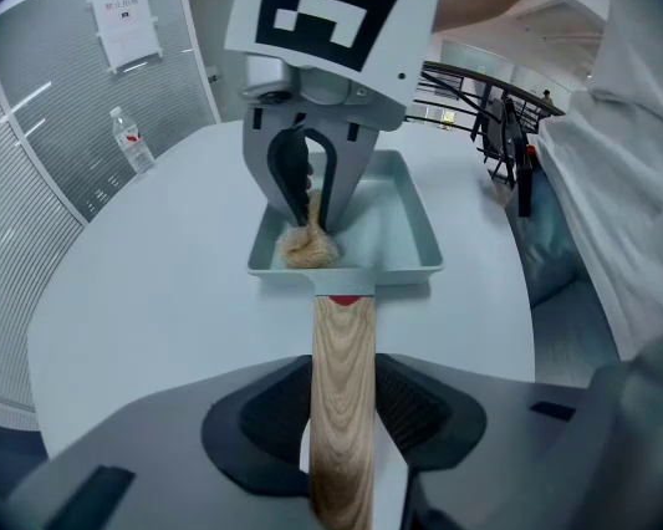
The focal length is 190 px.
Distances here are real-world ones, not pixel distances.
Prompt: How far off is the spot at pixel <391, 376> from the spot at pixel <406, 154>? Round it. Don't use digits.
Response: Thirty-seven centimetres.

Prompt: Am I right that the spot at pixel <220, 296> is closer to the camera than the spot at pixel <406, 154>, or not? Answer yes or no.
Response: Yes.

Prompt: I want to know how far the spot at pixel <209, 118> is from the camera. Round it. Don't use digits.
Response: Ninety-eight centimetres.

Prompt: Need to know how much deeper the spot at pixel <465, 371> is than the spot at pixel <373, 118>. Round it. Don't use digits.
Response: Two centimetres.

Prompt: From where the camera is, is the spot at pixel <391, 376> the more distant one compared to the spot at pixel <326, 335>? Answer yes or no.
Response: No.

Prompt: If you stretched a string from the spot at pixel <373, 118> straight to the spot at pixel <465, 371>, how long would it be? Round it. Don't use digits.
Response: Twenty centimetres.

